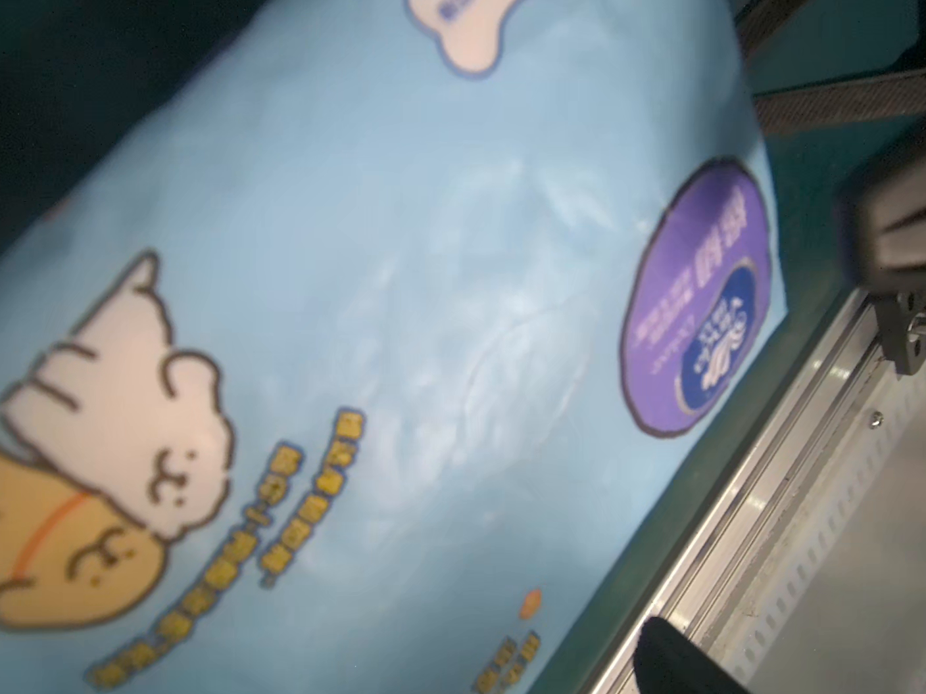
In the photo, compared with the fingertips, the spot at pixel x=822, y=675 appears lower.
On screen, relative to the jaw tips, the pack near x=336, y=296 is higher.
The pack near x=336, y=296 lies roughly 7.5 centimetres from the fingertips.
